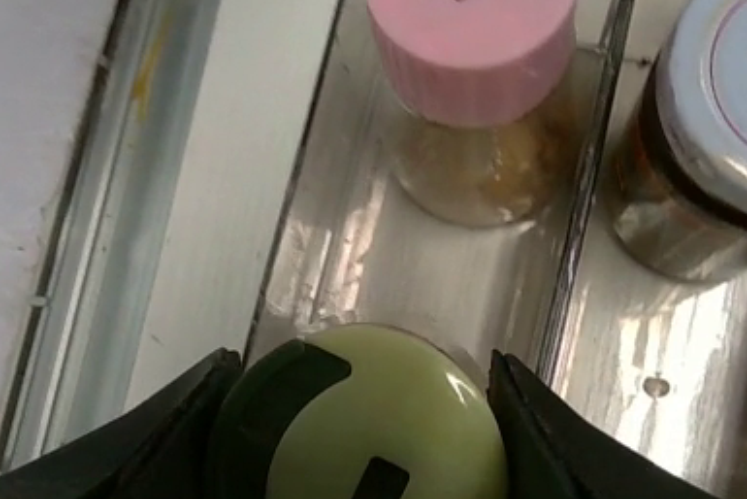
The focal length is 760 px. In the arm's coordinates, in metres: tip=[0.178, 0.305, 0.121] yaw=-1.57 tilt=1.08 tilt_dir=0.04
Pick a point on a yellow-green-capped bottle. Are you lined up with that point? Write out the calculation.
Yellow-green-capped bottle: pixel (361, 480)
Spot straight below the gripper: (366, 371)
Error right in the image ≈ 0.004 m
Error up in the image ≈ -0.018 m
Image right, in the arm's axes = (cos(yaw), sin(yaw)) = (cos(-1.57), sin(-1.57)) = (0.001, -1.000)
Image up, in the arm's axes = (-sin(yaw), cos(yaw)) = (1.000, 0.001)
Move = error right × image right + error up × image up = 0.004 × (0.001, -1.000) + (-0.018) × (1.000, 0.001) = (-0.018, -0.004) m
New position = tip + move = (0.178, 0.305) + (-0.018, -0.004) = (0.160, 0.301) m
Length of the move = √((-0.018)² + (-0.004)²) = 0.018 m
Lined up (within 0.02 m)? 0.018 < 0.02, so yes
